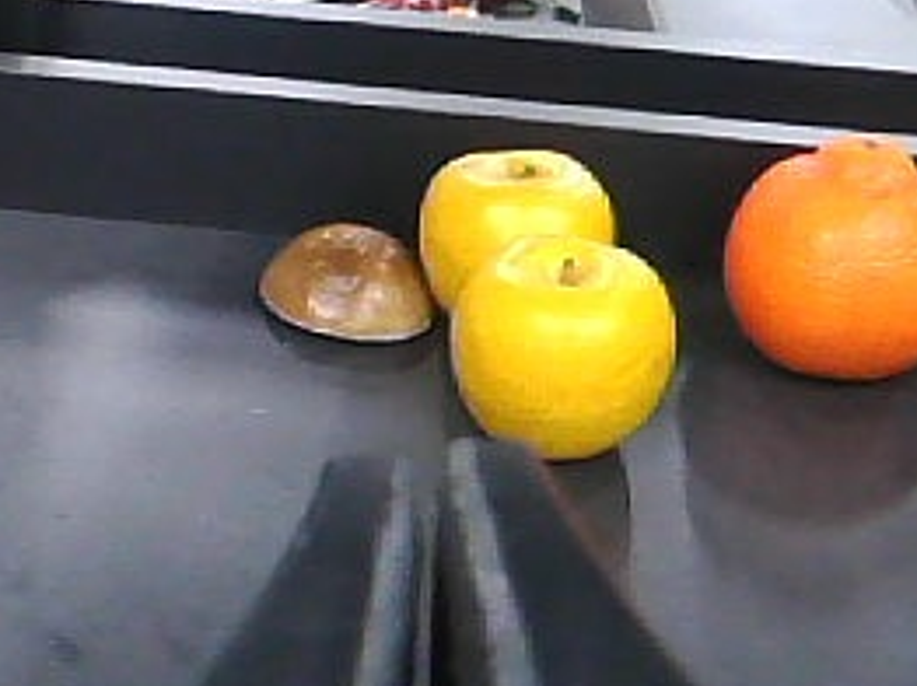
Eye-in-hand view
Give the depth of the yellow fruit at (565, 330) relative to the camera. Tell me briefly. From the viewpoint of this photo, the yellow fruit at (565, 330) is 65.7 centimetres away.
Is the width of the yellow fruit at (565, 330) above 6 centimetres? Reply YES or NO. YES
